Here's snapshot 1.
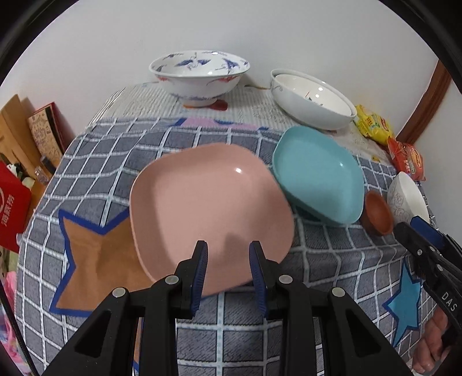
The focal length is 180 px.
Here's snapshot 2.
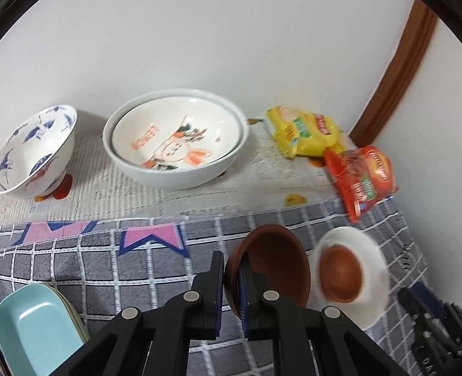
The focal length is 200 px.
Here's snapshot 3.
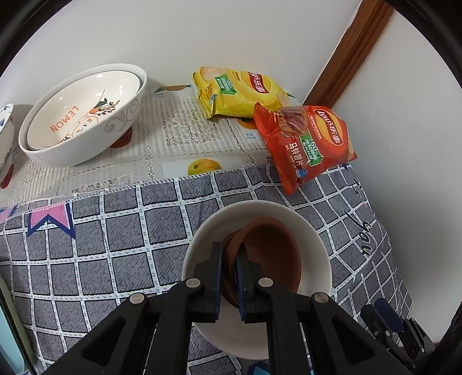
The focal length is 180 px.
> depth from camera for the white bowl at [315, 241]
approx. 14.1cm
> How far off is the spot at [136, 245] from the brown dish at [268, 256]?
approx. 12.0cm
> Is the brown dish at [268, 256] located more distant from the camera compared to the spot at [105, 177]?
nope
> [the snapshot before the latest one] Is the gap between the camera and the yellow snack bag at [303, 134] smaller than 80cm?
yep
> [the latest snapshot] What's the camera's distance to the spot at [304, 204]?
approx. 22.1cm
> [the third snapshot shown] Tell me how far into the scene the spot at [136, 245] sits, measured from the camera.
approx. 14.6cm
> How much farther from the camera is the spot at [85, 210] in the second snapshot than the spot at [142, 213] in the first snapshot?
5.8cm
